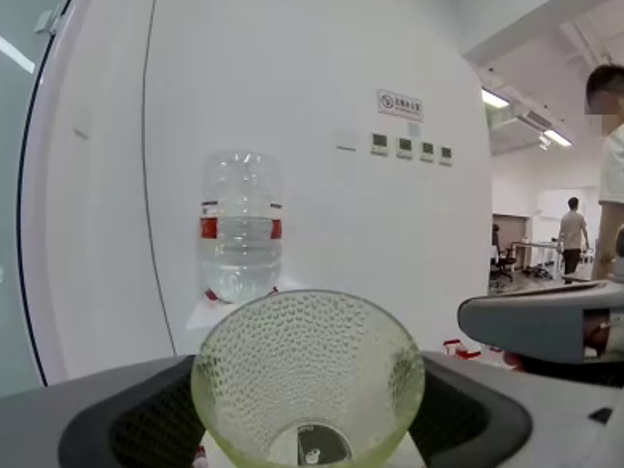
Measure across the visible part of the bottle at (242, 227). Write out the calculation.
Physical size ≈ 22.9 cm
Endpoints: (201, 227), (280, 227)
Size in pixels = 280 − 201 = 79 px
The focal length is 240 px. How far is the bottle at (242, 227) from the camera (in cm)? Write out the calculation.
Depth = focal length × physical size / size in pixels = 240 × 22.9 / 79 = 69.6 cm
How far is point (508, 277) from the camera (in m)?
4.02
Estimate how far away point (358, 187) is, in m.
1.00
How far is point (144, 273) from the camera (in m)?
0.78
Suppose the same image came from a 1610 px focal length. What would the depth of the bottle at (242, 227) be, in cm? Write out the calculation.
Depth = focal length × physical size / size in pixels = 1610 × 22.9 / 79 = 466.7 cm
